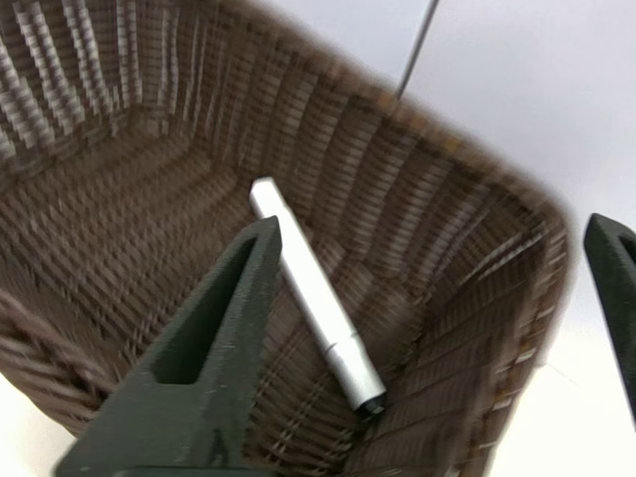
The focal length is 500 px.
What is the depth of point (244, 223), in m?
0.300
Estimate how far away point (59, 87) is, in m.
0.268
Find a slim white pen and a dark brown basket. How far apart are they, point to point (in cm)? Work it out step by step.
Slim white pen: pixel (315, 296), depth ≈ 26.4 cm
Dark brown basket: pixel (84, 204), depth ≈ 27.3 cm
Gap in the image plane ≈ 13.8 cm
Depth gap = 27.3 - 26.4 = 0.9 cm
Straight-line distance = √(gap in the image plane² + depth gap²) = √(13.8² + 0.9²) = 13.8 cm
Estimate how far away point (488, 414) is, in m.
0.166
